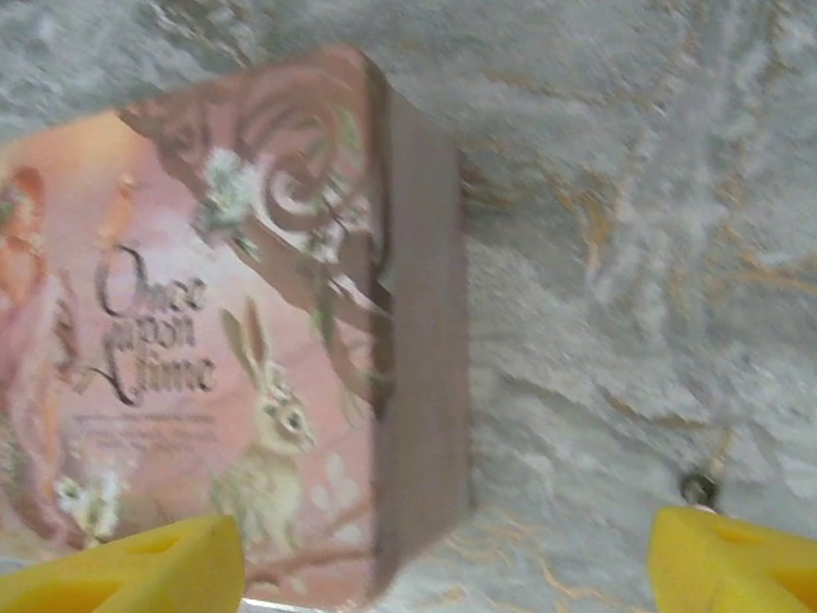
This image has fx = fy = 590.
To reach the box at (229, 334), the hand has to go left.
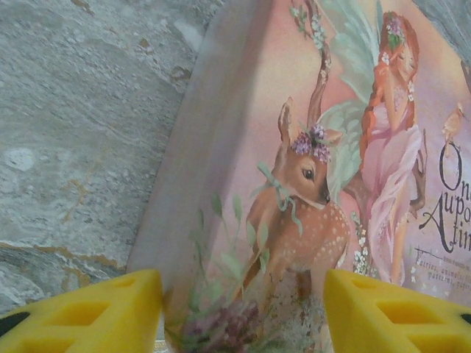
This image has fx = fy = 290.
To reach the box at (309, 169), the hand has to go right.
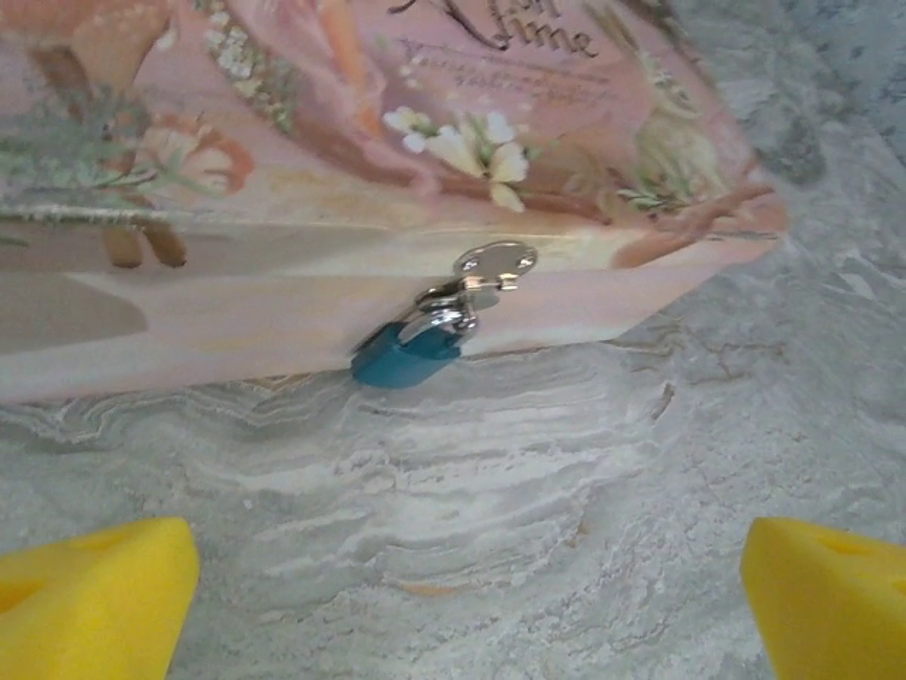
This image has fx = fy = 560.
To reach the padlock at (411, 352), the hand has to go left.
